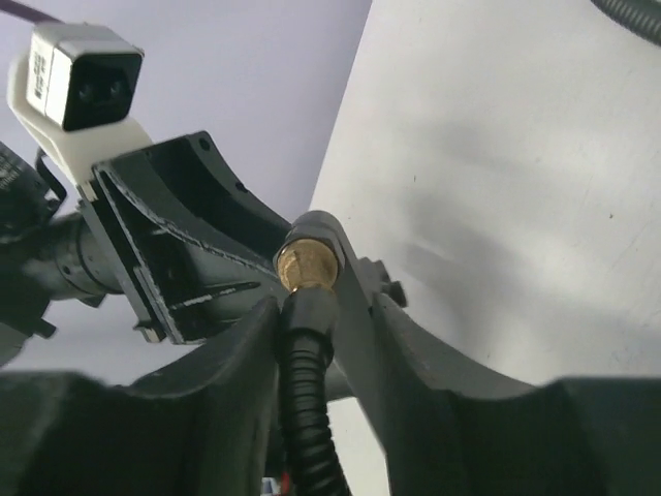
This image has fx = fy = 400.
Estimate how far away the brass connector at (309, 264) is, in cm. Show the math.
Actual size ≈ 2.4 cm
Edges: (277, 266), (336, 263)
Size in pixels = √((336 - 277)² + (266 - 263)²) = 59 px
Depth = focal length × actual size / size in pixels = 400 × 2.4 / 59 = 16.3 cm
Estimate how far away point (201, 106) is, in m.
0.628
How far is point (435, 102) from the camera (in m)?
0.352
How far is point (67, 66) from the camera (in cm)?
17.2
